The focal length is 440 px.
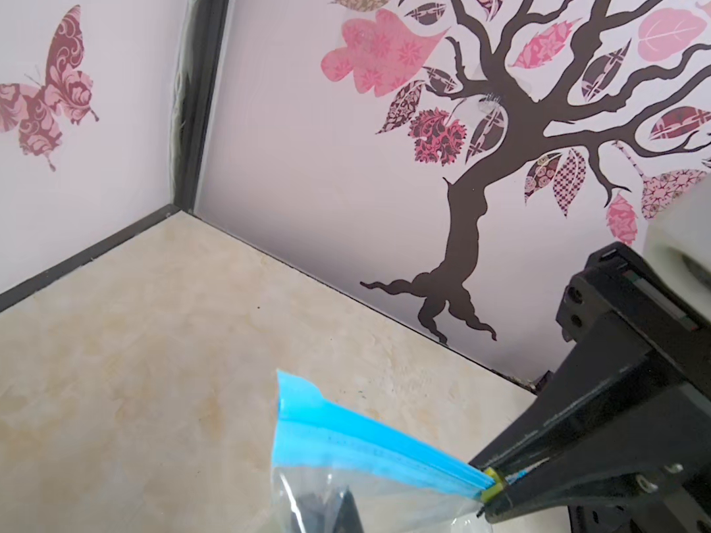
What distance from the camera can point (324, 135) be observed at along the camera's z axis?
73.0 cm

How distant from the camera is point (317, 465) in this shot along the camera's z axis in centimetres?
9.1

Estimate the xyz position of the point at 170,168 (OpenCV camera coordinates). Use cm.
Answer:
(-34.4, -16.9, 78.8)

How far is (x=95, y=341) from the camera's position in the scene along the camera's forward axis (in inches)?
19.44

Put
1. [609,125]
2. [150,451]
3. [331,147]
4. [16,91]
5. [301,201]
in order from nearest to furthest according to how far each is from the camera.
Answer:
[150,451]
[16,91]
[609,125]
[331,147]
[301,201]

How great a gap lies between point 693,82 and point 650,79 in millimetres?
46

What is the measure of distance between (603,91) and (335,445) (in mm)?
657

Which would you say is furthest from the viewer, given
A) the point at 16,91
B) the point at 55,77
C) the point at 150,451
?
the point at 55,77

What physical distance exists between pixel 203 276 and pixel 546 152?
52.9 cm

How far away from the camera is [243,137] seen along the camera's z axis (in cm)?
77.1

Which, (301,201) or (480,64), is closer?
(480,64)

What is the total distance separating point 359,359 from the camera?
64.4 cm

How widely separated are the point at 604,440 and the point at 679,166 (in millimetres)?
602

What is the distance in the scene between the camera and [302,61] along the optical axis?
0.694 meters

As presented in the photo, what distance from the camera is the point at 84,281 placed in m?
0.559

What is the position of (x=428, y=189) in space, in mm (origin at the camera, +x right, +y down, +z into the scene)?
(113, -116, 719)

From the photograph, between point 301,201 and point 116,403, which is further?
point 301,201

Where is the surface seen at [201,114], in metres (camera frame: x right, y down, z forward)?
(-0.275, -0.251, 0.760)

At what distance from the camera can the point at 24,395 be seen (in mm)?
413

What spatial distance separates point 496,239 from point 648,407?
1.921ft

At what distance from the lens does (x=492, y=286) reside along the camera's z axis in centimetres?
75.5

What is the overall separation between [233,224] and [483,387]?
0.523 m
